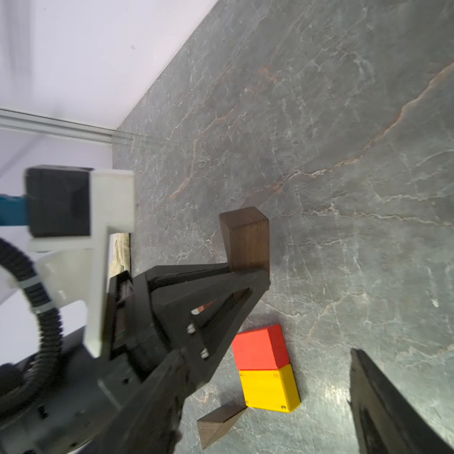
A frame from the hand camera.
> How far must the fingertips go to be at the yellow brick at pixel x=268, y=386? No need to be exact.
approximately 13 centimetres
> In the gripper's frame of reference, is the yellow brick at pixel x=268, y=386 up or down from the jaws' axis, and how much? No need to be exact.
11 centimetres down
